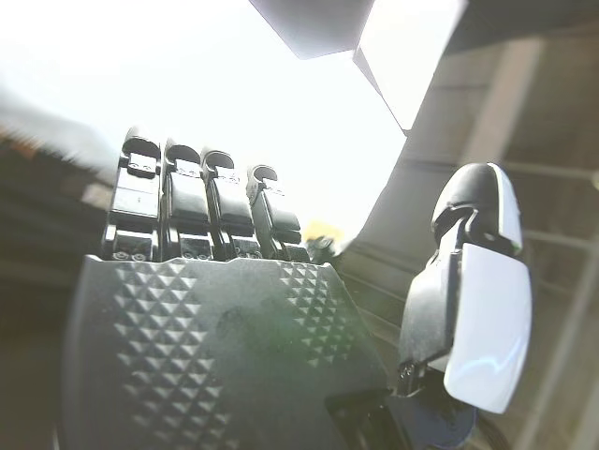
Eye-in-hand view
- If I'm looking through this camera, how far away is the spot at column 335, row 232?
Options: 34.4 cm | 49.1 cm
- 49.1 cm
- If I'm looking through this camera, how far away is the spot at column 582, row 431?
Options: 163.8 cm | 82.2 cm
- 163.8 cm
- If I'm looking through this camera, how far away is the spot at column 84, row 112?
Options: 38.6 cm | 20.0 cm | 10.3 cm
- 38.6 cm
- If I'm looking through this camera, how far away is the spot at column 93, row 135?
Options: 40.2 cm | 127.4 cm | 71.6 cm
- 40.2 cm
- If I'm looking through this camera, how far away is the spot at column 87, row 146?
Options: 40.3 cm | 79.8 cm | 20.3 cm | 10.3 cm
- 40.3 cm
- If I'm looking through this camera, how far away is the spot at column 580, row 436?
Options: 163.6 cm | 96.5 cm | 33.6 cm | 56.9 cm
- 163.6 cm
